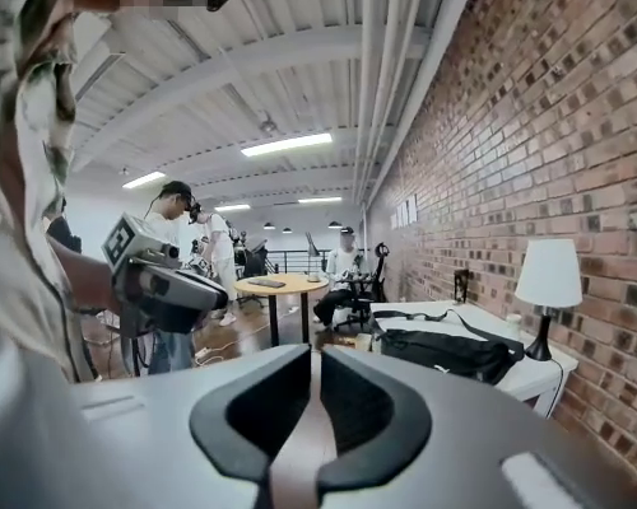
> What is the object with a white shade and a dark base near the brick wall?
It is a table lamp.
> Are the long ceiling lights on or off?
They are on.
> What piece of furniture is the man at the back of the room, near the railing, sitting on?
He is sitting on a chair.
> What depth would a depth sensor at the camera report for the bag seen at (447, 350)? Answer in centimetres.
46.7 centimetres
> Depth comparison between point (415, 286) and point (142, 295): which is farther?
point (415, 286)
